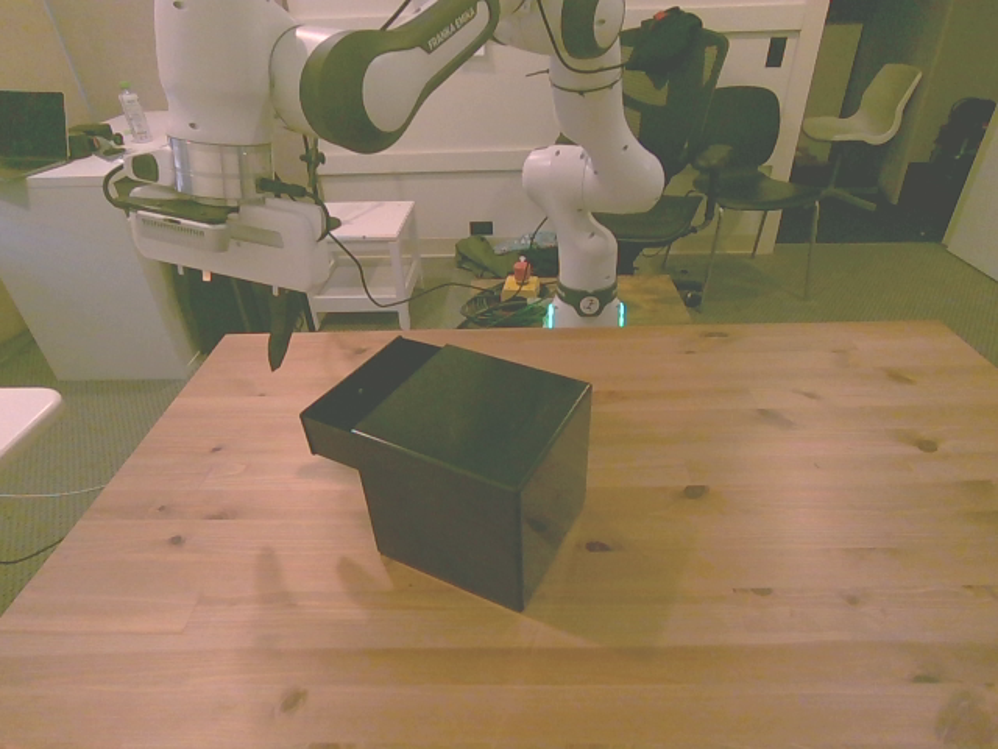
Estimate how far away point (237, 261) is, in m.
0.576
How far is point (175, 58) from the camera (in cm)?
48.4
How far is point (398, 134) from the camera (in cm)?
55.1
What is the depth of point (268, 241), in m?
0.561
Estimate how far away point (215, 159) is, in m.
0.518
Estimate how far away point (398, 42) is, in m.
0.521
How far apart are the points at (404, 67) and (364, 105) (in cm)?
5.6
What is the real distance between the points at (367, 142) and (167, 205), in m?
0.204
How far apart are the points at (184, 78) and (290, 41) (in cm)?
9.8
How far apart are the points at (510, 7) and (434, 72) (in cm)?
20.5
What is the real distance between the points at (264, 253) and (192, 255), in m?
0.081
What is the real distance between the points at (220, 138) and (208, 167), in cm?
2.7
